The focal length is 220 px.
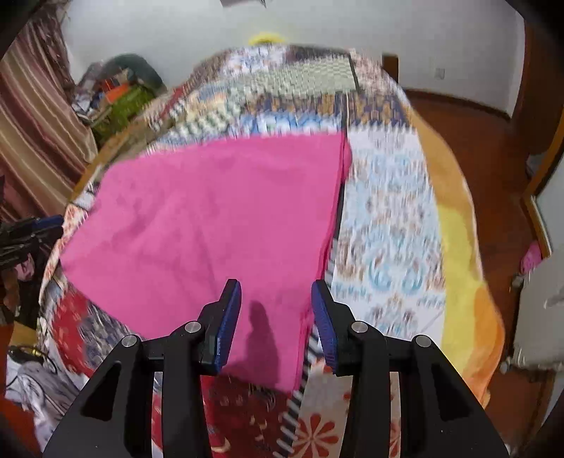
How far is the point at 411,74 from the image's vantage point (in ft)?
3.328

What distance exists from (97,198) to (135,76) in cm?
166.5

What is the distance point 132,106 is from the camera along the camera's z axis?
116.6 cm

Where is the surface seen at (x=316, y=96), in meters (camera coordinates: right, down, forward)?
(0.080, -0.265, 0.355)

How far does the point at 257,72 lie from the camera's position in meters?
0.496

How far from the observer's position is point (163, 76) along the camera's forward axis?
1235 mm

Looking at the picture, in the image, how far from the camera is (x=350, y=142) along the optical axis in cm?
24.7

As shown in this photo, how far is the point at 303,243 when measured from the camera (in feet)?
0.580

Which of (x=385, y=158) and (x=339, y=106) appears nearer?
(x=385, y=158)

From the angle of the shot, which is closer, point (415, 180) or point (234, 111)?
point (415, 180)

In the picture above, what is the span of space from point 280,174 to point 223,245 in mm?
93

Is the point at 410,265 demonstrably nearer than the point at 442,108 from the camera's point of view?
Yes

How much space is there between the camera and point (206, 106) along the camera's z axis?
0.394 metres

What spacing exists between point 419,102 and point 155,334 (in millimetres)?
1854

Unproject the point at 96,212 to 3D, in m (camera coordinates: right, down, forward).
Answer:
(-0.231, -0.028, 0.211)

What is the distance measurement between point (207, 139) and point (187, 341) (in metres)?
0.318

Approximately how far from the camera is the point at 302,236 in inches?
7.10

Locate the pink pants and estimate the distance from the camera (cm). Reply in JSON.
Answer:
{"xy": [212, 218], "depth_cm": 18.9}
